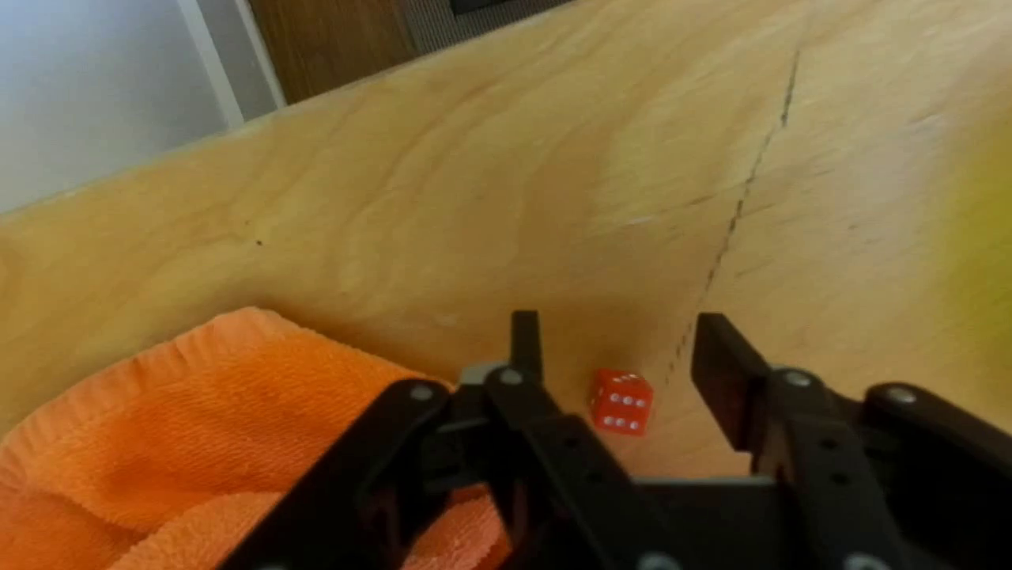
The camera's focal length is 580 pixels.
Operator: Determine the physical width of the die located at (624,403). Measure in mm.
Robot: 18 mm
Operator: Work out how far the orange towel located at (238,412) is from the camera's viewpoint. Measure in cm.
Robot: 17 cm
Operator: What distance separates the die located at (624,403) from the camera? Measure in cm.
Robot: 17 cm
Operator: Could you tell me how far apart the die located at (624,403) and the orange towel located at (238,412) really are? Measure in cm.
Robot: 11 cm
